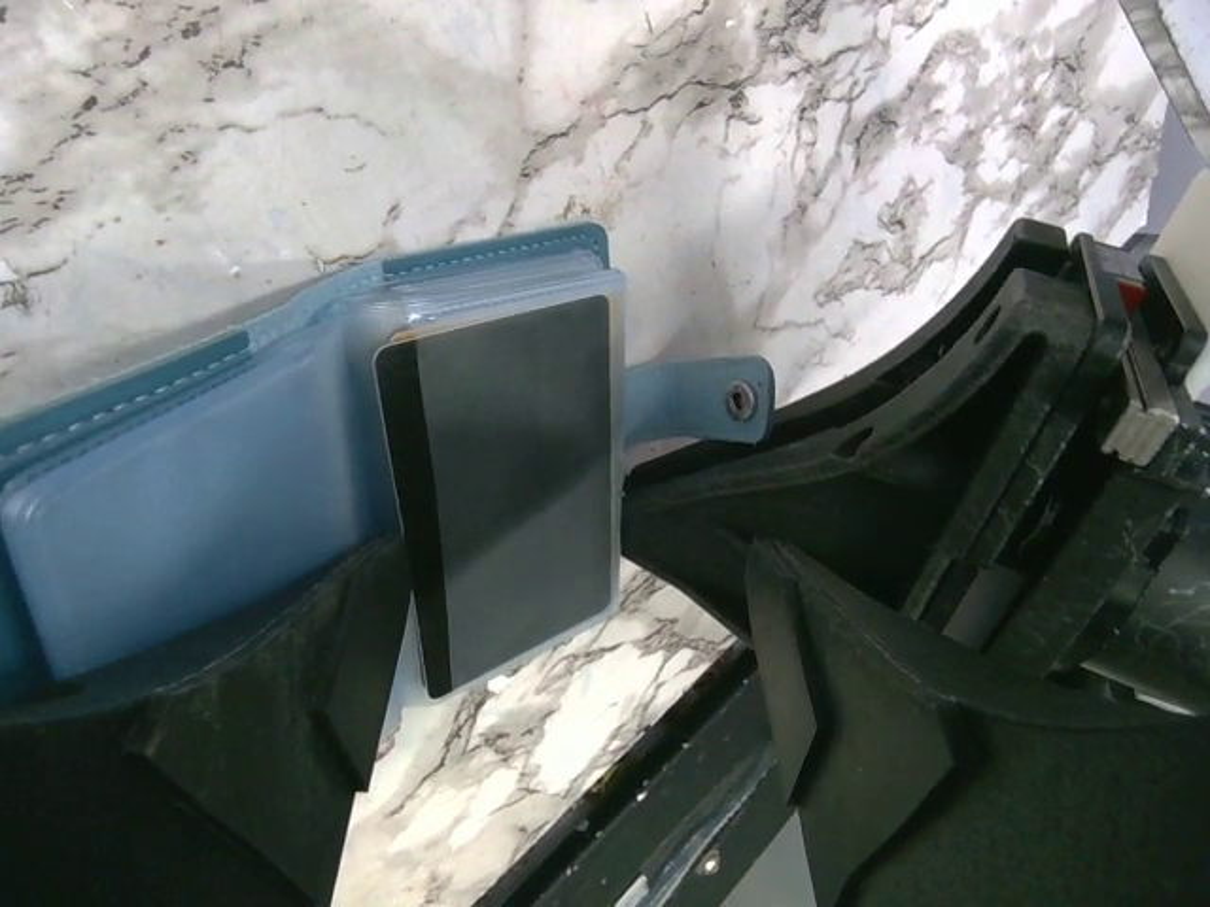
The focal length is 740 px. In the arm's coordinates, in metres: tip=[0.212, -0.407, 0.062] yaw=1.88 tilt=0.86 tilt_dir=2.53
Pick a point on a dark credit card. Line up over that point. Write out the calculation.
Dark credit card: at (509, 480)
Spot straight below the gripper: (517, 522)
Offset right in the image: about -0.002 m
Offset up in the image: about 0.011 m
Image right, in the arm's axes = (cos(yaw), sin(yaw)) = (cos(1.88), sin(1.88)) = (-0.304, 0.953)
Image up, in the arm's axes = (-sin(yaw), cos(yaw)) = (-0.953, -0.304)
Move = offset right * image right + offset up * image up = -0.002 * (-0.304, 0.953) + 0.011 * (-0.953, -0.304) = (-0.010, -0.005) m
New position = tip + move = (0.212, -0.407) + (-0.010, -0.005) = (0.202, -0.412) m
Distance to move = sqrt((-0.010)^2 + (-0.005)^2) = 0.011 m
Already lined up (within 0.02 m)? 0.011 < 0.02, so yes
